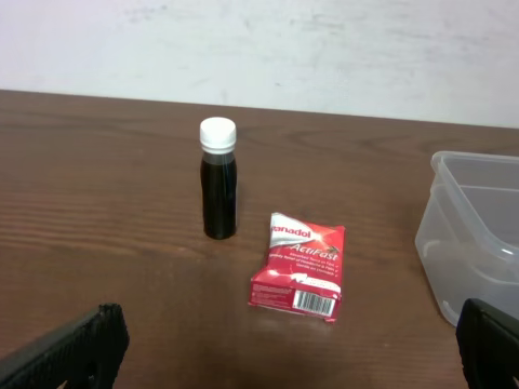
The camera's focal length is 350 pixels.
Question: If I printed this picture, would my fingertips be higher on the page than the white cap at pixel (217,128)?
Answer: no

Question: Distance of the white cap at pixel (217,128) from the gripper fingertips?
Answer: 8.7 inches

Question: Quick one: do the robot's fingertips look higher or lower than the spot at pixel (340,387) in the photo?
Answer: higher

